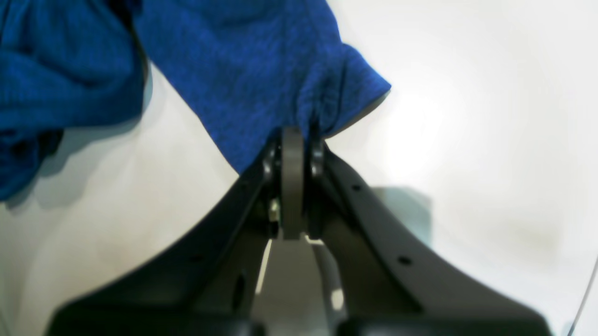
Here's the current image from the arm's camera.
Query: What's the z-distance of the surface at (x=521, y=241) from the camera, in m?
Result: It's about 0.084 meters away.
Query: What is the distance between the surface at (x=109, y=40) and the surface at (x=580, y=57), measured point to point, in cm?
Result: I'd say 21.1 centimeters.
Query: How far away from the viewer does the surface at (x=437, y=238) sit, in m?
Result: It's about 0.093 meters away.
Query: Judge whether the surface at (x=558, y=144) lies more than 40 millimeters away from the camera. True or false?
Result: true
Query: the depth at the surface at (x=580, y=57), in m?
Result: Somewhere near 0.079 meters.
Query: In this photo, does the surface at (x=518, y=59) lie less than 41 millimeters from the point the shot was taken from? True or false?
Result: false
